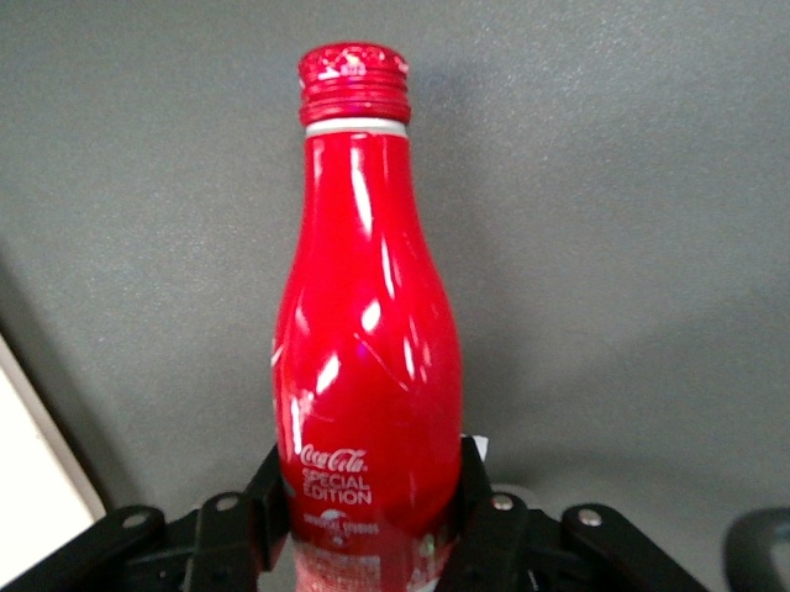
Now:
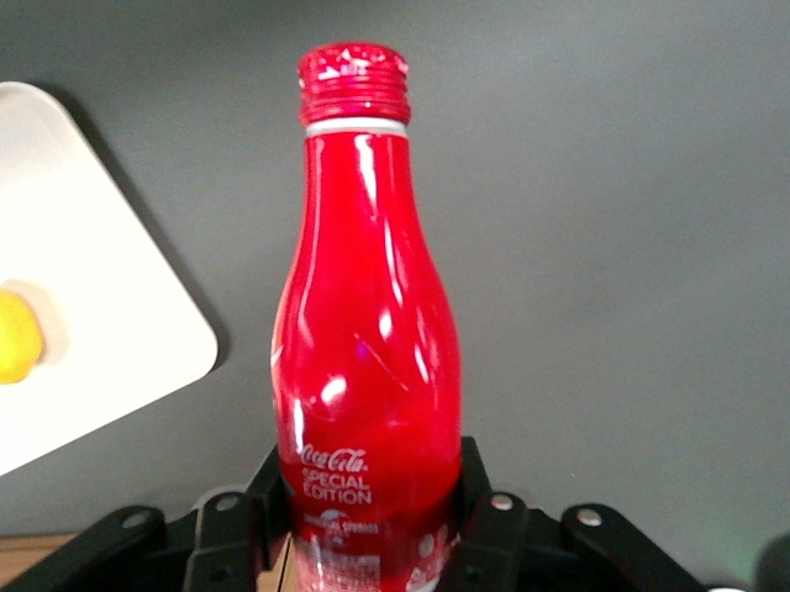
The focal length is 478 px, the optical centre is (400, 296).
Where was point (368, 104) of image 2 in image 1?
moved
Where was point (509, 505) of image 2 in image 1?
on the gripper
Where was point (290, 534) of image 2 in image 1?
on the gripper
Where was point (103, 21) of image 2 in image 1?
out of view
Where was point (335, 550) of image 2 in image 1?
moved
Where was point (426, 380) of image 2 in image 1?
moved
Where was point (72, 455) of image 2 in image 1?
out of view
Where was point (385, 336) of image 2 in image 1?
moved
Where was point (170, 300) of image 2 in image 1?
[15, 426]
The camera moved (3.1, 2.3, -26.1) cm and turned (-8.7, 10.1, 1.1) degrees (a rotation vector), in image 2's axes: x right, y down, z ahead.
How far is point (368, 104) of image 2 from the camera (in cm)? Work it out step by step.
Same point in image 1: it moved, so can't triangulate
Depth: about 10.7 cm
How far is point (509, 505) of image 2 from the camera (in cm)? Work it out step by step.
Same point in image 1: it moves with the camera, so can't triangulate
Depth: about 10.4 cm
